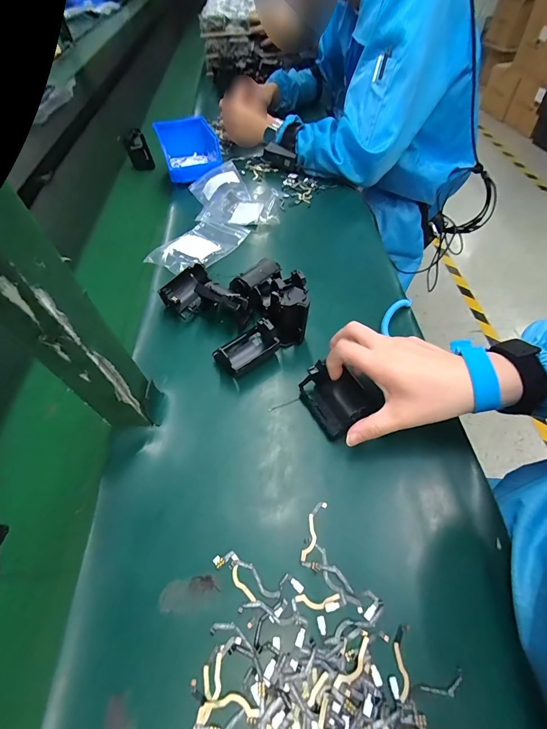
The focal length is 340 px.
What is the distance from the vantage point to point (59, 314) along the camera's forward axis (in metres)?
0.22

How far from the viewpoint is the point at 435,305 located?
142.9 centimetres

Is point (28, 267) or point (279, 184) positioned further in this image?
point (279, 184)

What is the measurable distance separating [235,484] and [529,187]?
2.40m

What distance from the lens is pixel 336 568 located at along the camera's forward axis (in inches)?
10.85

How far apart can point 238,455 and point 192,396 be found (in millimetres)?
88

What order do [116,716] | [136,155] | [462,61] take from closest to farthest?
[116,716]
[462,61]
[136,155]

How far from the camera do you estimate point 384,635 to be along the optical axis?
251mm

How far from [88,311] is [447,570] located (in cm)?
34.7

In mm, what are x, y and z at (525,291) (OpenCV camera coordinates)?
(1073, -311, 1436)

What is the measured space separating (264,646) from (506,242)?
188.6 centimetres

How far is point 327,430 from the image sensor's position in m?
0.35

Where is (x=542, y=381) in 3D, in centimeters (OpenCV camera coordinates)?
(21.6, 1.3, 27.0)

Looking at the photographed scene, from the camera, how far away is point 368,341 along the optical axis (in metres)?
0.33

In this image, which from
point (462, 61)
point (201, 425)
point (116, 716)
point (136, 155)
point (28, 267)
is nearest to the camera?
point (28, 267)

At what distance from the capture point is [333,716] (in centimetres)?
22.3

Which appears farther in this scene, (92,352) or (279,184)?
(279,184)

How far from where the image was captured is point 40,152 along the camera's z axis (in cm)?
108.5

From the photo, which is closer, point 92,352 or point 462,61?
point 92,352

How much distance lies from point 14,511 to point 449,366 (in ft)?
1.42

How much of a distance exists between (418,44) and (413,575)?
77.5 cm

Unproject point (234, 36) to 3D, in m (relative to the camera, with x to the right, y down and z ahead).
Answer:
(-0.129, -1.080, 1.109)

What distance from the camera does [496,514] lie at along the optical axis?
0.29 meters
